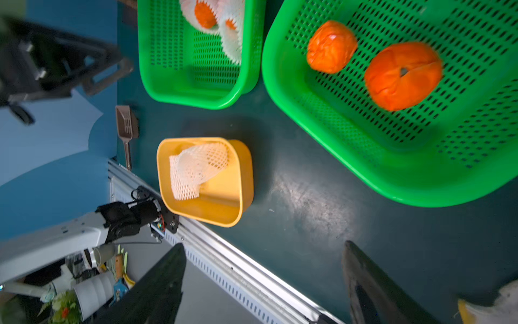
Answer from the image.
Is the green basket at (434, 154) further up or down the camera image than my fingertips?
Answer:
up
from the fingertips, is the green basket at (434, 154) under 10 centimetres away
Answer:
no
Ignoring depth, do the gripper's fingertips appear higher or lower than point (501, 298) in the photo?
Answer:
higher
